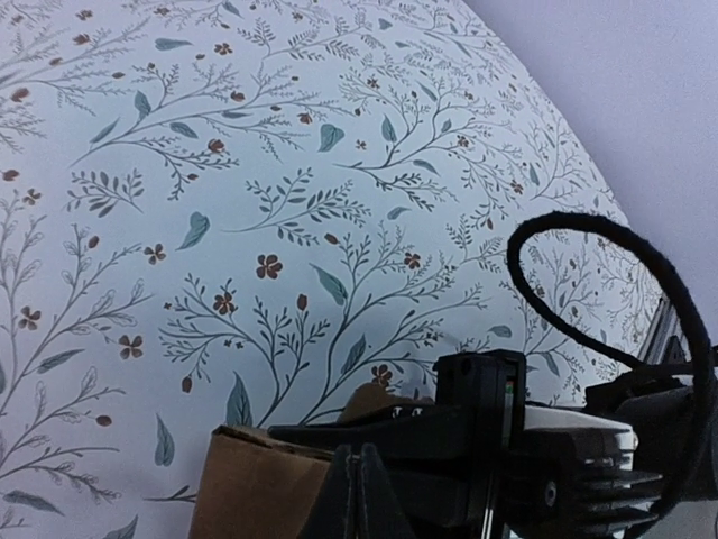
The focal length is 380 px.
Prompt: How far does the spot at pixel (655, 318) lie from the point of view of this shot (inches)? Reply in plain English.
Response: The photo places the spot at pixel (655, 318) at a depth of 17.2 inches.

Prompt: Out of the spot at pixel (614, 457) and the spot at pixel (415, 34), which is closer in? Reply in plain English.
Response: Out of the spot at pixel (614, 457) and the spot at pixel (415, 34), closest to the camera is the spot at pixel (614, 457).

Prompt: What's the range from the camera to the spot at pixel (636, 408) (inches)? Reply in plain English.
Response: In camera coordinates, the spot at pixel (636, 408) has a depth of 5.5 inches.

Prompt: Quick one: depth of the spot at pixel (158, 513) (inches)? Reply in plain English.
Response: The z-distance from the camera to the spot at pixel (158, 513) is 5.8 inches.

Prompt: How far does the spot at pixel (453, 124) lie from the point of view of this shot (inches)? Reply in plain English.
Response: Relative to the camera, the spot at pixel (453, 124) sits at a depth of 14.4 inches.

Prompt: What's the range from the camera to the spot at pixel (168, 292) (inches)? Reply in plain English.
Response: The estimated depth of the spot at pixel (168, 292) from the camera is 7.6 inches.

